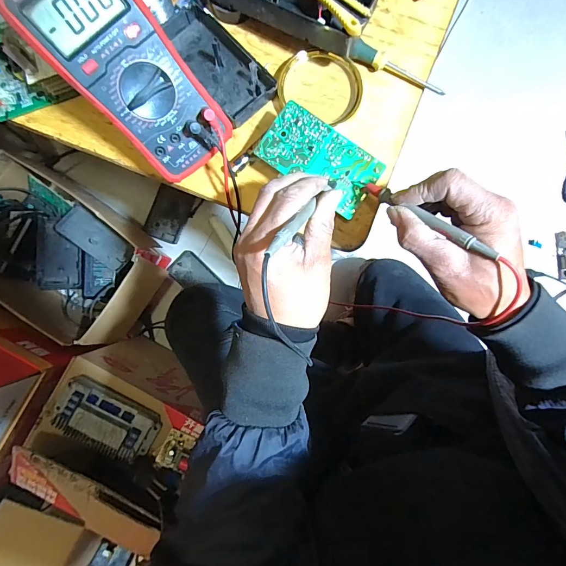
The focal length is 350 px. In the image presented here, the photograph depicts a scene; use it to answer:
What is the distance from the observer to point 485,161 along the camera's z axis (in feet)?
3.04

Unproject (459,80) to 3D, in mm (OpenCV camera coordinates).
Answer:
(494, -567, 923)

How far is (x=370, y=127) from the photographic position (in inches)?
14.50

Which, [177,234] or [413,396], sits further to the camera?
[177,234]

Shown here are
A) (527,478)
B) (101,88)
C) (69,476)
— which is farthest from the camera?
(69,476)

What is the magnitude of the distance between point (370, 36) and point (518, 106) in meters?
0.81

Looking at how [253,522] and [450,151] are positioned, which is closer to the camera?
[253,522]

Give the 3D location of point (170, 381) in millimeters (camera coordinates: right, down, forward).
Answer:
(-226, 198, 726)

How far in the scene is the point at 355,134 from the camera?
1.214ft

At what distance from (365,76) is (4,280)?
2.712 ft

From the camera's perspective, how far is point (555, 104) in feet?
2.91

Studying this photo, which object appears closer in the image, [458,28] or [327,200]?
[327,200]

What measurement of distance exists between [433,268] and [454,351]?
1.091 feet

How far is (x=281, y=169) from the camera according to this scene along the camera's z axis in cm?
33.5

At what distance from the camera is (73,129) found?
0.38m

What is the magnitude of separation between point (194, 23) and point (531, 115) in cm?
96.6

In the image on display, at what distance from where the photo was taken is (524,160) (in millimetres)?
900

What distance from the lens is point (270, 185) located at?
278 millimetres

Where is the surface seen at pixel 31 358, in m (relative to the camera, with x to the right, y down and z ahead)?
(-0.459, 0.136, 0.662)

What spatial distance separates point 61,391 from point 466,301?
65.1 centimetres

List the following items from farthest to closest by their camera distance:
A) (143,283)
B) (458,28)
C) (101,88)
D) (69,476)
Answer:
(458,28)
(143,283)
(69,476)
(101,88)

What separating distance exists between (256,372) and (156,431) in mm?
451

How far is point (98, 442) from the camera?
0.60m
